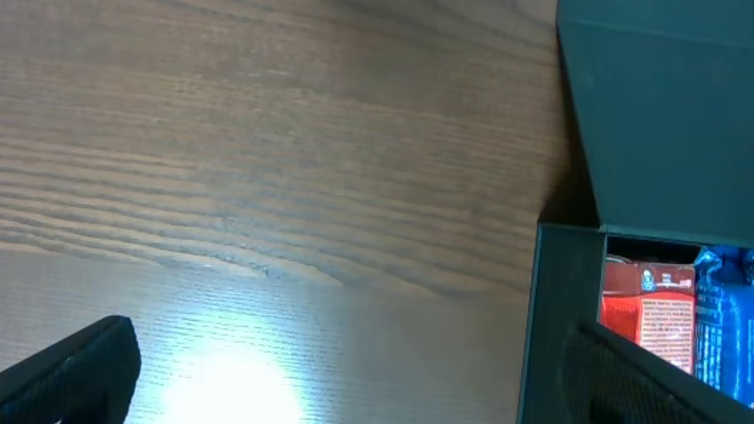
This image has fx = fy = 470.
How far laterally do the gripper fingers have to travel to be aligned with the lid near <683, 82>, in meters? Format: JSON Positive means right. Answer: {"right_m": 0.262}
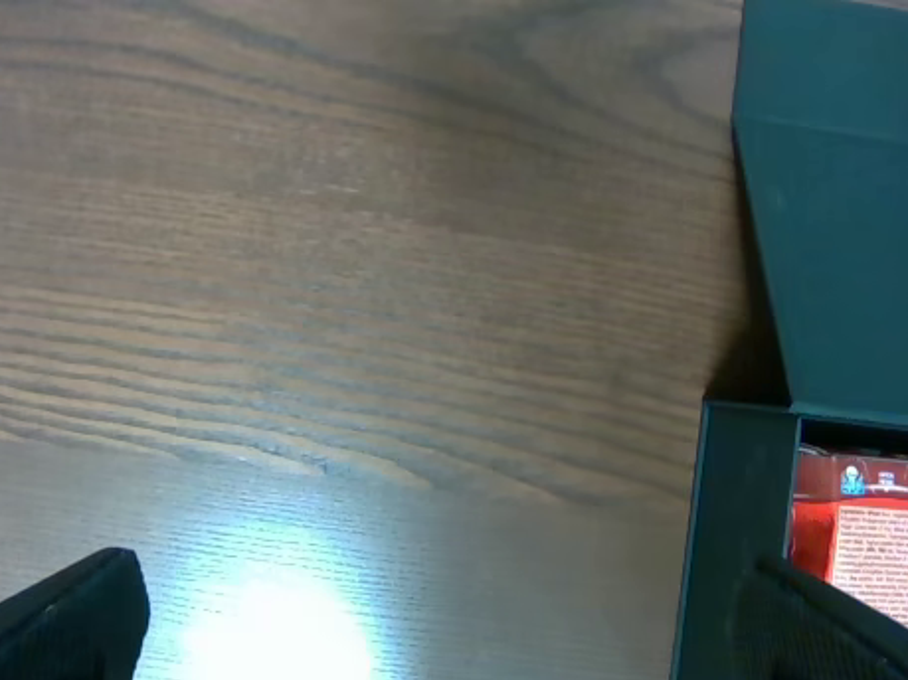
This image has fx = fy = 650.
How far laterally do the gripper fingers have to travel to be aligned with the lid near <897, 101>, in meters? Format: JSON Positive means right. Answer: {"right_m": 0.272}
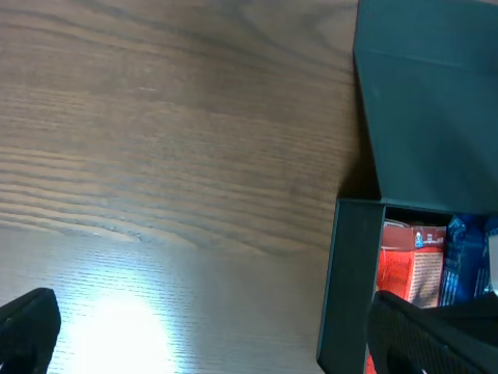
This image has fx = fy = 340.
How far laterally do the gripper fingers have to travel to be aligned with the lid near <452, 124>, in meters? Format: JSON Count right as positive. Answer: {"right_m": 0.247}
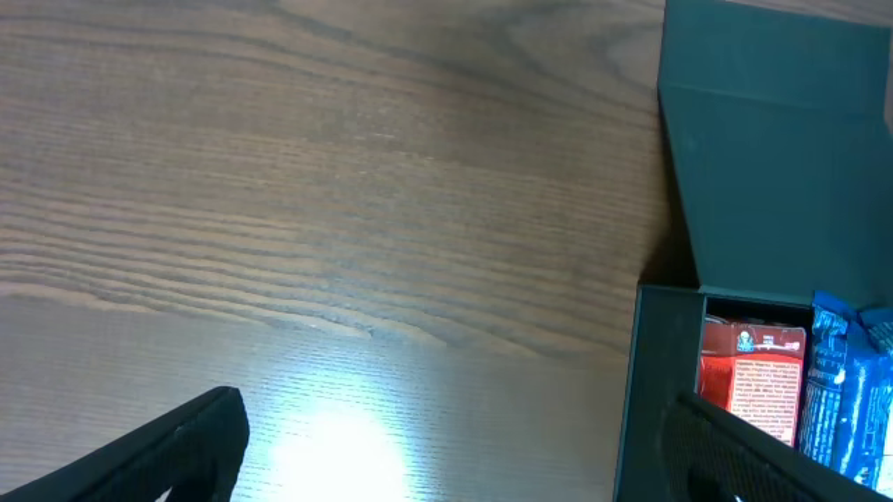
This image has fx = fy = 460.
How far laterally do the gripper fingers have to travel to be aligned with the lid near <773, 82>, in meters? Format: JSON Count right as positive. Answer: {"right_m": 0.270}
